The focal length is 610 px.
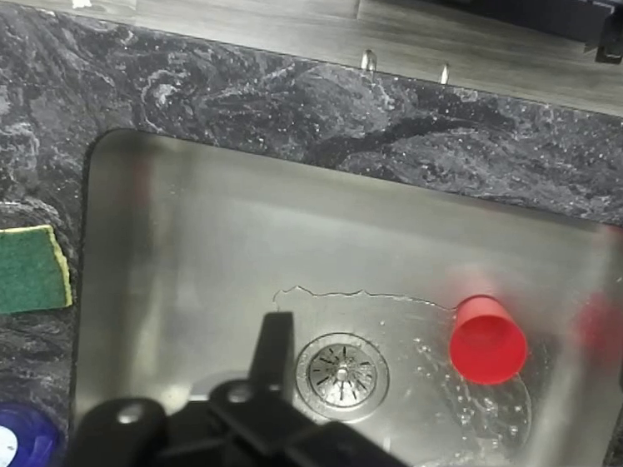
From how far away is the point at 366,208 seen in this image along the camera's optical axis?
26.39 inches

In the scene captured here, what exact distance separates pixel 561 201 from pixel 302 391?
39.4cm

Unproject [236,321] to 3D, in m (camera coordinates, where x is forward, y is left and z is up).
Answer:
(0.732, 0.089, -0.106)

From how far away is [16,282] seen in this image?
0.588 m

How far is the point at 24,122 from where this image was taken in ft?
1.842

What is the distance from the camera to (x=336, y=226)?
2.236 ft

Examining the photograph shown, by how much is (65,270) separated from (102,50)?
20.3cm

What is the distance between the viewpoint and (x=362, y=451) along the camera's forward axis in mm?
91

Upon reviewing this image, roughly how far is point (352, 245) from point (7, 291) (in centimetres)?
34.5

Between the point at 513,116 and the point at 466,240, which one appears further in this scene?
the point at 466,240

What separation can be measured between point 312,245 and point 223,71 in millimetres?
238

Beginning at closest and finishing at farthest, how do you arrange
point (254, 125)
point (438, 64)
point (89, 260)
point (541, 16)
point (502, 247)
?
point (254, 125), point (89, 260), point (502, 247), point (541, 16), point (438, 64)

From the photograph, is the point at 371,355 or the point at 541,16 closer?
the point at 371,355

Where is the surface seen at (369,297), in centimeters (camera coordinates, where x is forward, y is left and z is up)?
(69.7, -6.7, -7.4)

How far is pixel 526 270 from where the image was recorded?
655mm

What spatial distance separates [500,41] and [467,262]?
2.418ft

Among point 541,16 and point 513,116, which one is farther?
point 541,16

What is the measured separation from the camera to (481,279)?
26.28 inches

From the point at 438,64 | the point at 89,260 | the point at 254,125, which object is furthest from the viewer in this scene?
the point at 438,64

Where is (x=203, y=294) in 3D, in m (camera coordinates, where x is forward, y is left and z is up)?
(0.730, 0.126, -0.072)

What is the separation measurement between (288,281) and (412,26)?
0.762 m

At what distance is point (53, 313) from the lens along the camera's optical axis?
0.600m

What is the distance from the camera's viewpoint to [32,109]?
0.557 metres
